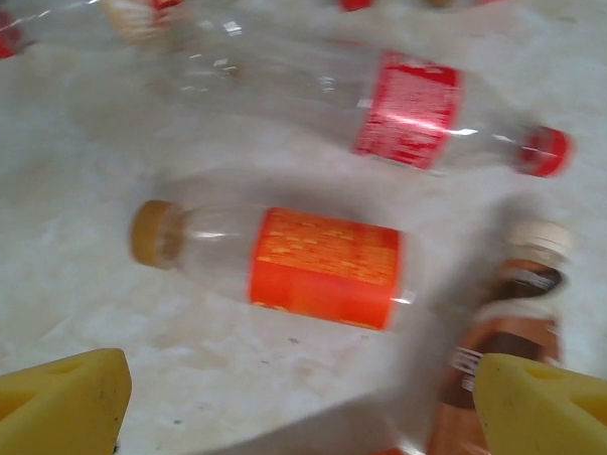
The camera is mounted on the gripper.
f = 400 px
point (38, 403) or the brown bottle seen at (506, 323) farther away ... the brown bottle seen at (506, 323)
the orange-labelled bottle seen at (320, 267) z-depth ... 19.9 centimeters
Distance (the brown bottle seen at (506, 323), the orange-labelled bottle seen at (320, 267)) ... 11.0 centimeters
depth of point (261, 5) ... 27.3 centimeters
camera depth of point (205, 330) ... 25.6 centimeters
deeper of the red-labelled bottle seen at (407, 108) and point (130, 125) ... point (130, 125)
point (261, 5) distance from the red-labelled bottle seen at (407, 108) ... 13.9 centimeters
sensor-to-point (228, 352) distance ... 25.5 centimeters
